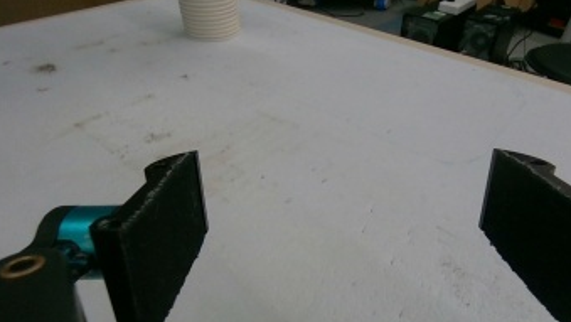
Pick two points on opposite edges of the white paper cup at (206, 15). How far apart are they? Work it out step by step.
Physical span ~ 6.6 cm
Edges: (182, 15), (236, 15)
Span in pixels = 236 - 182 = 54 px
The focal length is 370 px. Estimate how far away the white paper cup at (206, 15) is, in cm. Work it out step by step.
Distance from the camera = focal length * physical span / span in pixels = 370 * 6.6 / 54 = 45.2 cm
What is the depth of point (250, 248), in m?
0.217
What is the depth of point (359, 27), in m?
0.512
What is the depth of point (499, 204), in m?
0.101
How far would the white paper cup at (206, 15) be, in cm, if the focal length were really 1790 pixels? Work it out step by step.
Distance from the camera = focal length * physical span / span in pixels = 1790 * 6.6 / 54 = 218.8 cm
